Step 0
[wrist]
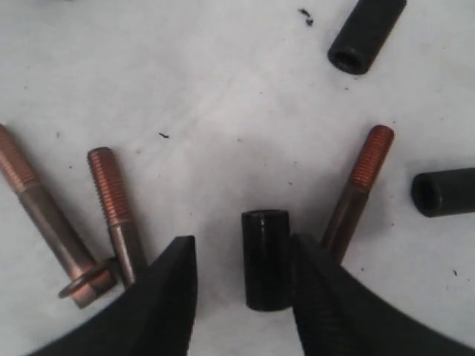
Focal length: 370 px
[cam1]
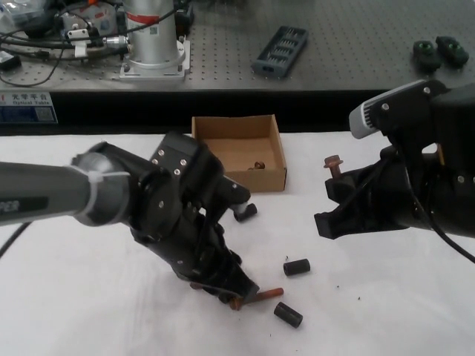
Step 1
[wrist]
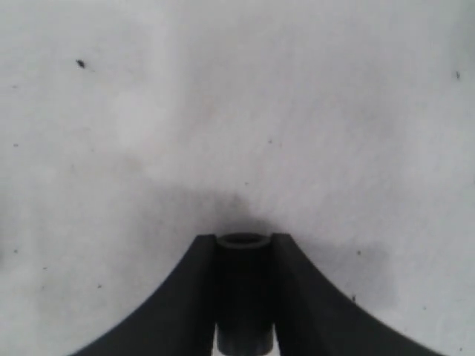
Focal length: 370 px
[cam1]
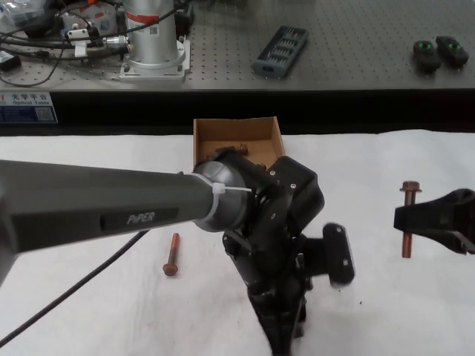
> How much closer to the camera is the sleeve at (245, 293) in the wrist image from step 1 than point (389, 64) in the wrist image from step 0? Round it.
6 centimetres
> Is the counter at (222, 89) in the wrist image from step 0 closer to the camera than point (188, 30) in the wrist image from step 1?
no
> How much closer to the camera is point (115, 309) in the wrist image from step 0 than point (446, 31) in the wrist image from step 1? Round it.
5 centimetres
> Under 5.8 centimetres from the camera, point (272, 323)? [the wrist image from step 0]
no
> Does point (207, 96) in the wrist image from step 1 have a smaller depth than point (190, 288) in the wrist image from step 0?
no
